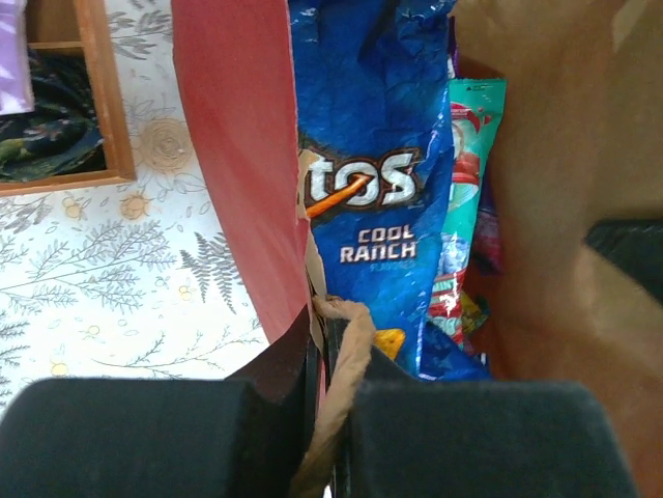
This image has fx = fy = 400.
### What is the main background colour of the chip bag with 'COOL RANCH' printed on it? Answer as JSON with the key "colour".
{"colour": "blue"}

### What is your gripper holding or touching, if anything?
A twisted paper bag handle

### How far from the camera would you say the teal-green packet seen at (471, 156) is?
About 9.9 inches

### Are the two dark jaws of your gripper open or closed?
Closed or nearly closed

